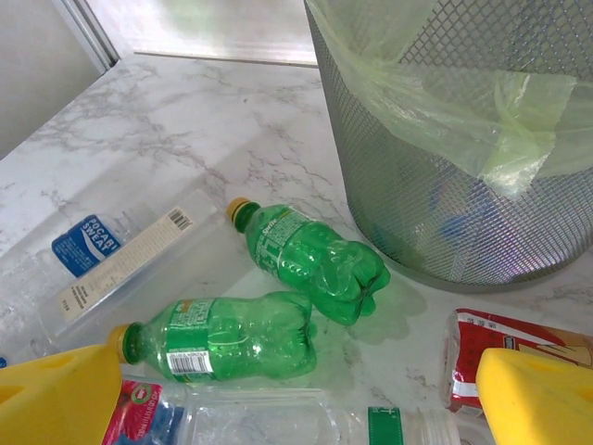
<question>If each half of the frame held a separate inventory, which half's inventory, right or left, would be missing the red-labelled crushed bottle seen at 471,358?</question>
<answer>left</answer>
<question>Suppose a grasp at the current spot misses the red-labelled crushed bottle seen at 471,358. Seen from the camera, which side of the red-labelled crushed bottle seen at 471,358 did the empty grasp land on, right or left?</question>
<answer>left</answer>
